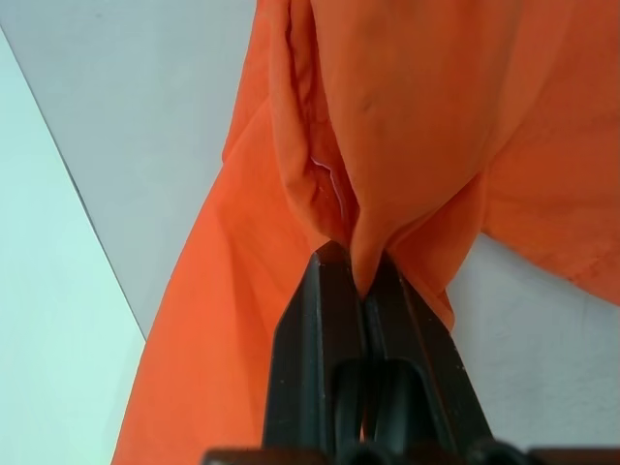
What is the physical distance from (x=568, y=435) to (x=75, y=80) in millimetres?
342

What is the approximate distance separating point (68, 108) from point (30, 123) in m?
0.046

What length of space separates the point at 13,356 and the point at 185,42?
0.282 metres

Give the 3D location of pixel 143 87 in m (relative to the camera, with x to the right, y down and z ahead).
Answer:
(-0.101, -0.089, 0.230)

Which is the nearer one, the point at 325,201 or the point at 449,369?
the point at 449,369

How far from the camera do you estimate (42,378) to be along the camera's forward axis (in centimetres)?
29.1

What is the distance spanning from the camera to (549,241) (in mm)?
145

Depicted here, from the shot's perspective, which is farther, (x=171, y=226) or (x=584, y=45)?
(x=171, y=226)

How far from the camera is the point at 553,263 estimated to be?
14.7cm

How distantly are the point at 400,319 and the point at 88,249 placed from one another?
0.258 meters

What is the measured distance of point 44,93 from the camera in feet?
0.886

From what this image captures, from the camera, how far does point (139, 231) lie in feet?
0.785

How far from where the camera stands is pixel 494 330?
0.548 ft

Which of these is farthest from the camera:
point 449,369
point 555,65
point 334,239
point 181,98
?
point 181,98

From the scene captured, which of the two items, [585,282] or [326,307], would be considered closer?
[326,307]

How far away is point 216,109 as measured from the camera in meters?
0.208

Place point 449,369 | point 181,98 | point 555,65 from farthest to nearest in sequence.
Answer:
point 181,98
point 555,65
point 449,369

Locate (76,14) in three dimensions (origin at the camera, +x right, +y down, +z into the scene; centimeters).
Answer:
(-15.5, -14.5, 24.9)

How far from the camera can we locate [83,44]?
0.249 meters

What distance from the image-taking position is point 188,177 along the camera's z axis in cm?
21.9

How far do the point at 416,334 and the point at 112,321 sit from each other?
246mm

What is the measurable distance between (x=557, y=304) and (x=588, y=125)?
7.2cm

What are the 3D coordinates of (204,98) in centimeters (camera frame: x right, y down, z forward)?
(-5.9, -7.5, 21.1)
